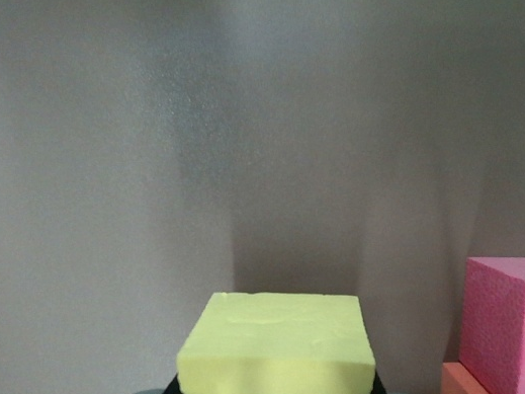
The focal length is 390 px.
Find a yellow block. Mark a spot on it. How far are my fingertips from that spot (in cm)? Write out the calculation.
Where the fingertips would meet: at (281, 383), depth ≈ 16.4 cm
Yellow block: at (276, 367), depth ≈ 12.1 cm
Ahead = object depth - fingertip depth = 12.1 - 16.4 = -4.3 cm
Right of the fingertips ≈ 0.1 cm
Down from the fingertips ≈ -2.1 cm
Distance = sqrt(ahead^2 + right^2 + down^2) = sqrt((-4.3)^2 + 0.1^2 + (-2.1)^2) = 4.8 cm
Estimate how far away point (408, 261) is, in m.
0.215
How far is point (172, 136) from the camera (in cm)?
19.7
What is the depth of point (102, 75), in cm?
19.0
